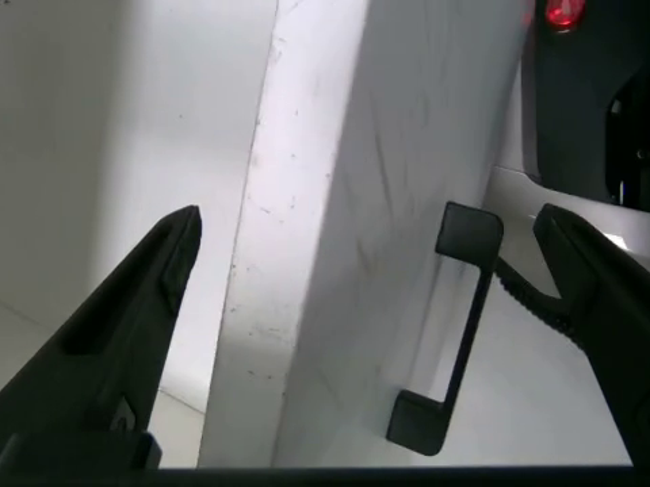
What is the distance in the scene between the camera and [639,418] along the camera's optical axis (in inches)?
3.33

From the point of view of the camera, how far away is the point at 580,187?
32.6cm

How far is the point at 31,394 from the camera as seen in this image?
0.072m

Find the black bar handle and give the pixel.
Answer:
(467, 337)

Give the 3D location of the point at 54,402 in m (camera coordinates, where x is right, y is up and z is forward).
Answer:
(-0.043, -0.025, 0.070)

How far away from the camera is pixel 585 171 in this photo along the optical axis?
0.325 metres

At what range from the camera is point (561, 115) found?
33.0 cm

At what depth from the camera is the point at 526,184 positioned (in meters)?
0.346

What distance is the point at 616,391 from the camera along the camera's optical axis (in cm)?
9.2

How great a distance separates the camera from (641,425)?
8.4 centimetres
